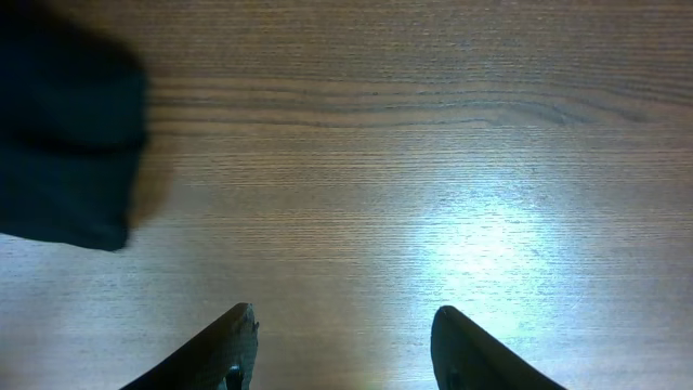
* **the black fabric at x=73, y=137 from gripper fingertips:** 0.23 meters.
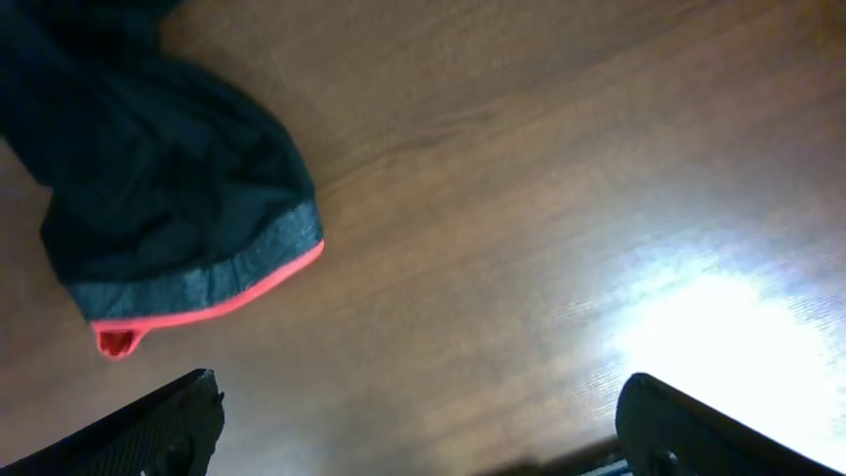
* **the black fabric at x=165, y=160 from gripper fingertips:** 0.38 meters.
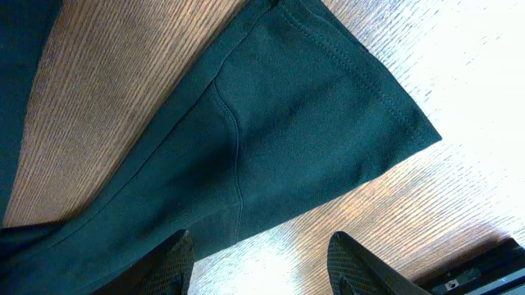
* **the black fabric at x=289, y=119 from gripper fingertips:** 0.09 meters.
